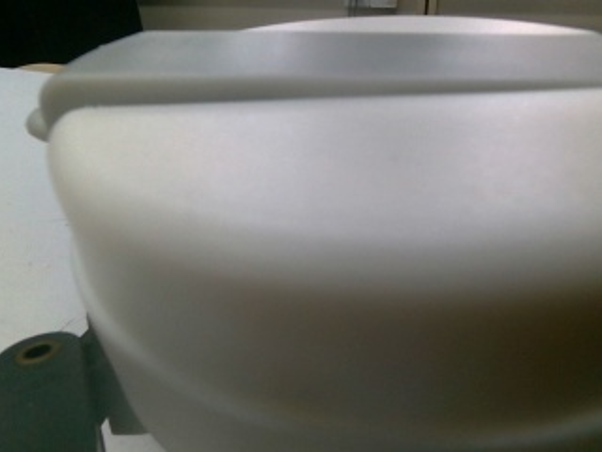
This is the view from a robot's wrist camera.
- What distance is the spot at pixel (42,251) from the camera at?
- 8.7 in
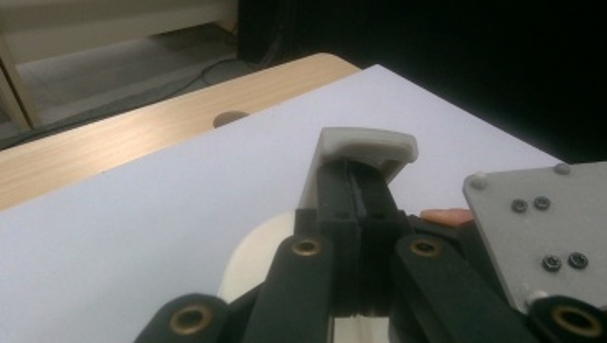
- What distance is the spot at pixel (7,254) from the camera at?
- 9.7 in
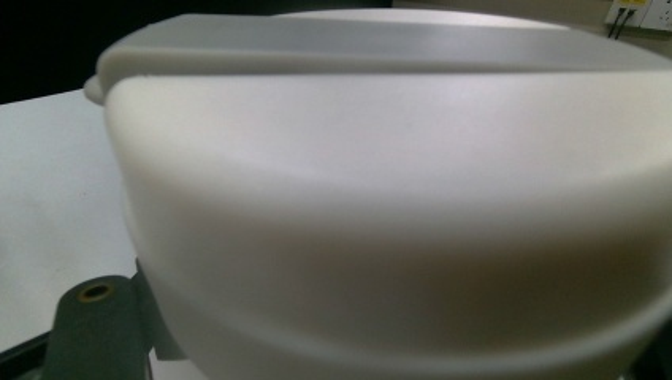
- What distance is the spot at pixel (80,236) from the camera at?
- 7.2 in
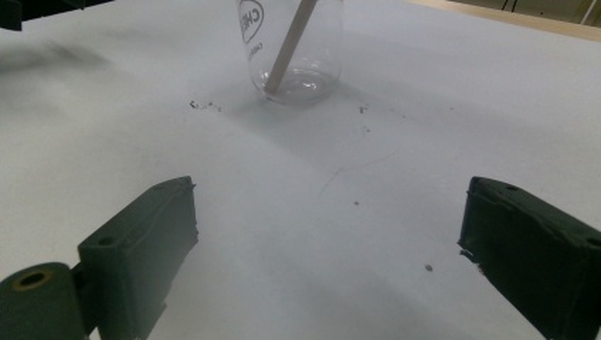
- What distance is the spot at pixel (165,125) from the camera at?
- 8.9 in
